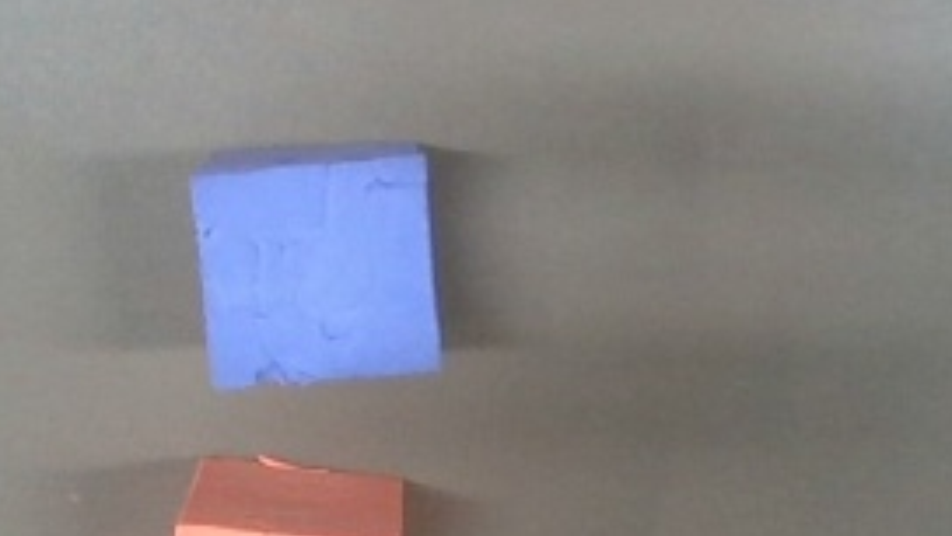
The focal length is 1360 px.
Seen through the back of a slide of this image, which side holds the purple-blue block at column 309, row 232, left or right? right
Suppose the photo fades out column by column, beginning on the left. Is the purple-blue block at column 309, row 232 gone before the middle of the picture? yes
